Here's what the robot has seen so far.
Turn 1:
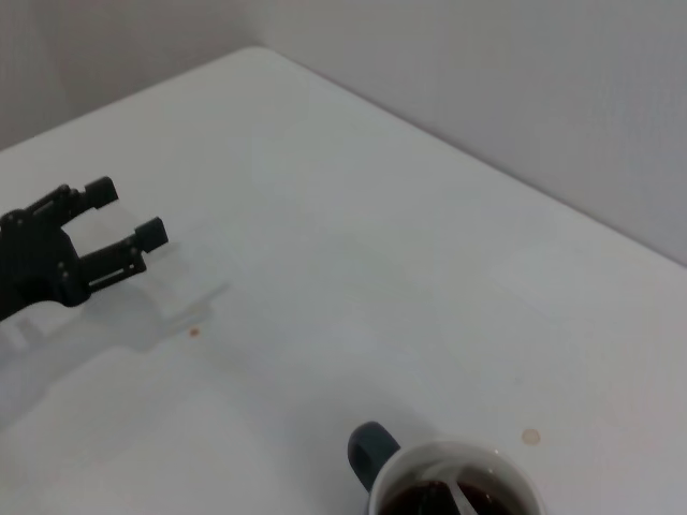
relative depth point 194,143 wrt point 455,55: 9.1 centimetres.
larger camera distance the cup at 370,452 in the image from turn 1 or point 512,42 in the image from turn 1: Point 512,42 in the image from turn 1.
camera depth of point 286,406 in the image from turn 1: 43.0 centimetres.
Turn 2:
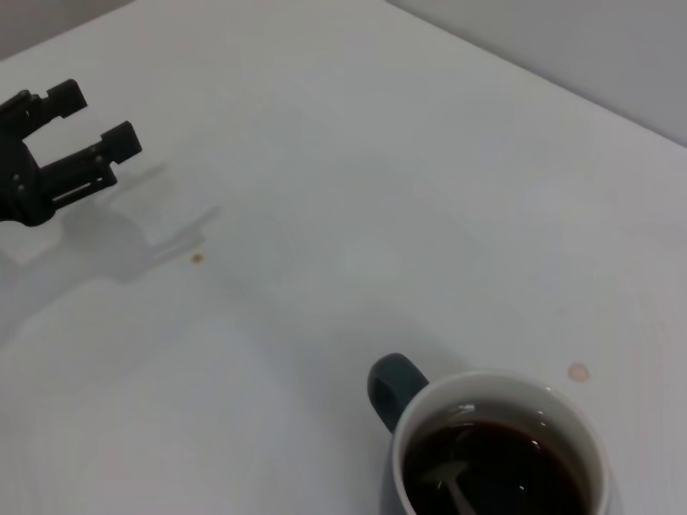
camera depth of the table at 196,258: 42.4 centimetres.
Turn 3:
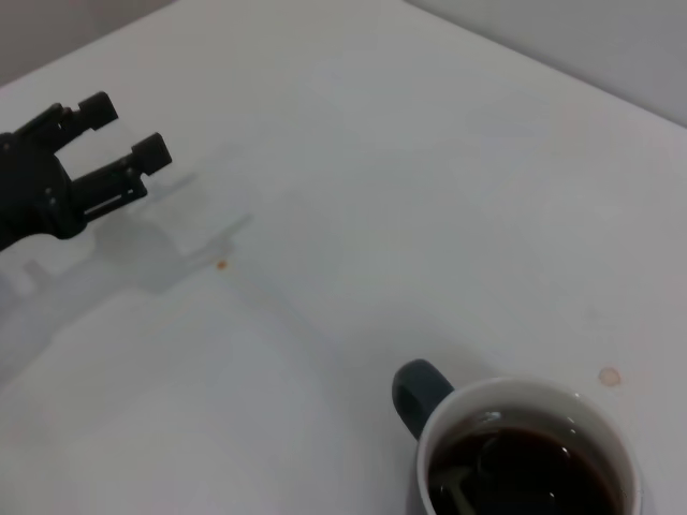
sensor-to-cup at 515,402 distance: 27.4 centimetres.
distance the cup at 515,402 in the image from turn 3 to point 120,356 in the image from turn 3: 23.8 centimetres.
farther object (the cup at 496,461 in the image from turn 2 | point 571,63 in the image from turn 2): Point 571,63 in the image from turn 2.
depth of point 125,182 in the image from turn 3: 33.3 centimetres.
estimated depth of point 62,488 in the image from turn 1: 39.6 centimetres.
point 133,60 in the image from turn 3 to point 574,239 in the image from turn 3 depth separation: 19.3 centimetres.
